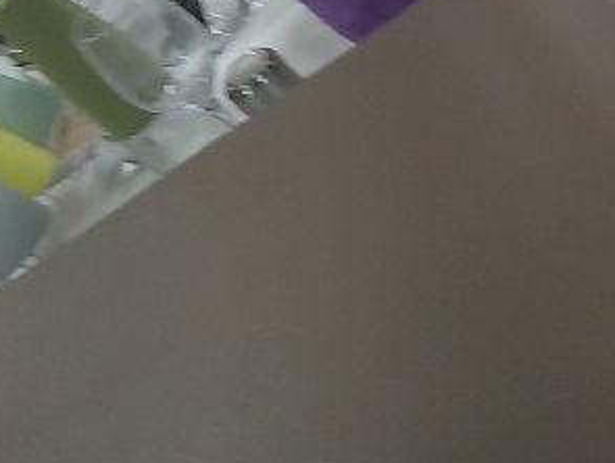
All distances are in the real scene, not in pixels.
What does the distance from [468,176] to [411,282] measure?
0.211ft

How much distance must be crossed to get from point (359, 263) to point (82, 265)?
0.856 feet

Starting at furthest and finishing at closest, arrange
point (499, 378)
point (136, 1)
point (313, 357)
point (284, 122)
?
point (136, 1)
point (284, 122)
point (313, 357)
point (499, 378)

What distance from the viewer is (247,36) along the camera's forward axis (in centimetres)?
95.4

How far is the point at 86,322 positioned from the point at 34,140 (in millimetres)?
293

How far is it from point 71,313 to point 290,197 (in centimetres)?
18.6

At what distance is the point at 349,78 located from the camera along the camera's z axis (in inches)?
24.38

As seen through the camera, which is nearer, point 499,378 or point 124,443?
point 499,378

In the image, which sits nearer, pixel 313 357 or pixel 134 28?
pixel 313 357

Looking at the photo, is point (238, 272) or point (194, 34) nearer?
point (238, 272)

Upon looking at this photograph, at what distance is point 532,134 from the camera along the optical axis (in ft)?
1.59

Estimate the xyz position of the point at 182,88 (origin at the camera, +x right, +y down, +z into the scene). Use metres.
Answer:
(-0.092, -0.106, 0.725)

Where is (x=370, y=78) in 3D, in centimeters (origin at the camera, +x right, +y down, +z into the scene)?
(3.9, -9.6, 60.5)

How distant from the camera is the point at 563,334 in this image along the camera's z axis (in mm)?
411

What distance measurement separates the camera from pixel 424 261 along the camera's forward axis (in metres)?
0.49

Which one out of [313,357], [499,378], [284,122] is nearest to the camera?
[499,378]

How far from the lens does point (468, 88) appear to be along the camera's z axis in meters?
0.54

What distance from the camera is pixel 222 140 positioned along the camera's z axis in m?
0.68

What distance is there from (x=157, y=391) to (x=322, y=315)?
117 mm

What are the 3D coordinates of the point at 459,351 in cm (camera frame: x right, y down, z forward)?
(6.9, 5.5, 44.4)

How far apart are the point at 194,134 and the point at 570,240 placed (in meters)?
0.45

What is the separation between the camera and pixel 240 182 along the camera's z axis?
24.97 inches

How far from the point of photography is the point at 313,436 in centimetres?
47.6
